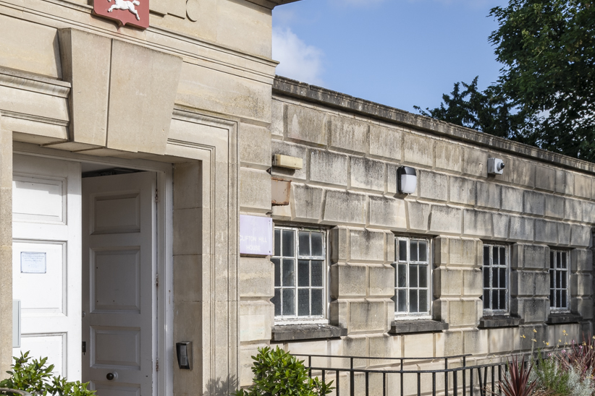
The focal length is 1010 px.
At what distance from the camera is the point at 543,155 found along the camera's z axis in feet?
49.9

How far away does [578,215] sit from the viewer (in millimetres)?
16328

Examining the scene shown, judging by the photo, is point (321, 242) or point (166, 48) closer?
point (166, 48)

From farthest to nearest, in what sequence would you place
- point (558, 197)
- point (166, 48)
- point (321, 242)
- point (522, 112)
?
point (522, 112), point (558, 197), point (321, 242), point (166, 48)

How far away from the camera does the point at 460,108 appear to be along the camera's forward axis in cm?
2971

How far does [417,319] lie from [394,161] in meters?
1.91

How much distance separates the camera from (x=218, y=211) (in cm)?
857

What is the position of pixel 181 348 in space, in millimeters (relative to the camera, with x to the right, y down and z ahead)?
(-975, 1257, 8444)

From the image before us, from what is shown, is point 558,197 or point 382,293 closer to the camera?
point 382,293

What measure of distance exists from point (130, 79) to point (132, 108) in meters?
0.22

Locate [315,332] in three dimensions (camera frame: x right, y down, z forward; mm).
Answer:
(164, 1320, 10074)

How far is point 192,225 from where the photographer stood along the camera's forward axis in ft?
27.8

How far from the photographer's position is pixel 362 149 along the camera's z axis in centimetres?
1105

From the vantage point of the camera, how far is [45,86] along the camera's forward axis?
708 cm

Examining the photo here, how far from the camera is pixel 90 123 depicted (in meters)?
7.36

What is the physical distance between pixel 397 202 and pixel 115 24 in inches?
192

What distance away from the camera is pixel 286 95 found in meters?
9.90

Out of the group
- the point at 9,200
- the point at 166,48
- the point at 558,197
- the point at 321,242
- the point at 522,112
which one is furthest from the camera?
the point at 522,112

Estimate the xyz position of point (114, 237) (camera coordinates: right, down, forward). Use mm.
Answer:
(-1608, 346, 8814)

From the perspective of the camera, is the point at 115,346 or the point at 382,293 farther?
the point at 382,293

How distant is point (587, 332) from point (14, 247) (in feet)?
37.5

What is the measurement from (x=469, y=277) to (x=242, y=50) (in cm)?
539

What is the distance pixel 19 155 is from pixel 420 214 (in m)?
5.86
